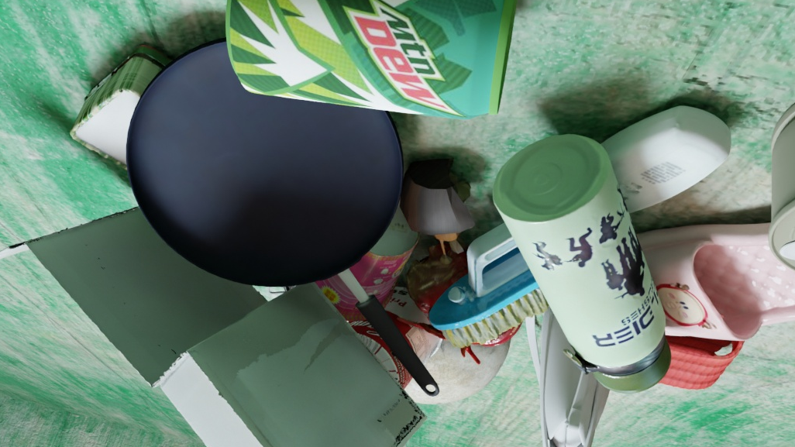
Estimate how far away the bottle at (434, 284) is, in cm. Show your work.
Edges: (406, 271), (516, 333)
Real size parallel to the image plane ~ 12.0 cm
Size in pixels = sqrt((516 - 406)**2 + (333 - 271)**2) = 126 px
Focal length ~ 710 px
Distance = focal length * real size / size in pixels = 710 * 12.0 / 126 = 67.6 cm
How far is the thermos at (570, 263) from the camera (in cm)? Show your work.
Edges: (534, 142), (655, 385)
Real size parallel to the image plane ~ 19.8 cm
Size in pixels = sqrt((655 - 534)**2 + (385 - 142)**2) = 271 px
Distance = focal length * real size / size in pixels = 710 * 19.8 / 271 = 51.9 cm
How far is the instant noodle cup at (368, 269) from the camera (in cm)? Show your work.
Edges: (335, 307), (417, 233)
Real size parallel to the image plane ~ 9.9 cm
Size in pixels = sqrt((417 - 335)**2 + (307 - 233)**2) = 110 px
Distance = focal length * real size / size in pixels = 710 * 9.9 / 110 = 63.9 cm
